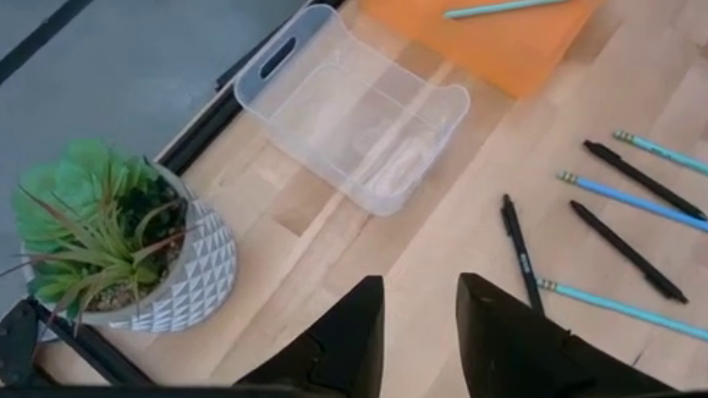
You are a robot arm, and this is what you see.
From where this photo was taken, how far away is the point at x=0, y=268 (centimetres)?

135.3

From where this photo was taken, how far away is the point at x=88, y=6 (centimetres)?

166.7

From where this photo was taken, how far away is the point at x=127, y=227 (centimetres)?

32.4

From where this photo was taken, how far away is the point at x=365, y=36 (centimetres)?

56.1

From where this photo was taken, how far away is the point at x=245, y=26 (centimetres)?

160.8

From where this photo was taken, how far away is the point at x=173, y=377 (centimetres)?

43.5

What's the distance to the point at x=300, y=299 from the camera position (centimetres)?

45.6

